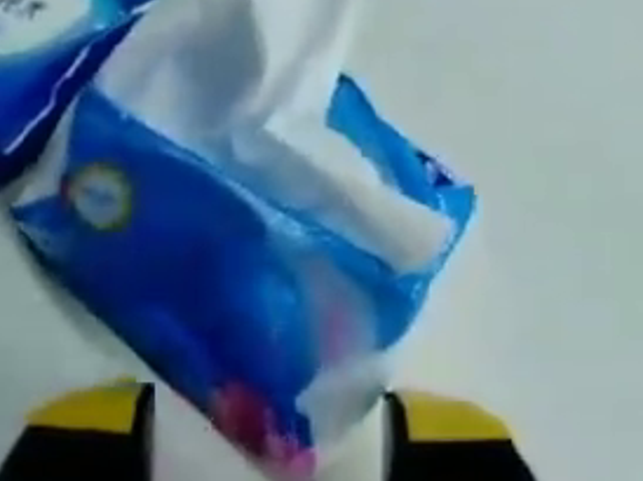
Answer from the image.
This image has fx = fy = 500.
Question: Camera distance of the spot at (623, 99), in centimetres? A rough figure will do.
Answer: 24 cm, roughly.

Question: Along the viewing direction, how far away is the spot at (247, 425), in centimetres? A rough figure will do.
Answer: Depth: 13 cm.

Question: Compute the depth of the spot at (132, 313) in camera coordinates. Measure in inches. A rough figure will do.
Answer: 5 in from the camera.

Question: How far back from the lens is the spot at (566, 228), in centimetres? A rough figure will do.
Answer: I'd say 19 cm.

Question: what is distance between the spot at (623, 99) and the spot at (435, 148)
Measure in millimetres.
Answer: roughly 139 mm

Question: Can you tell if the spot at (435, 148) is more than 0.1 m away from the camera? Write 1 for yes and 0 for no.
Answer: 1

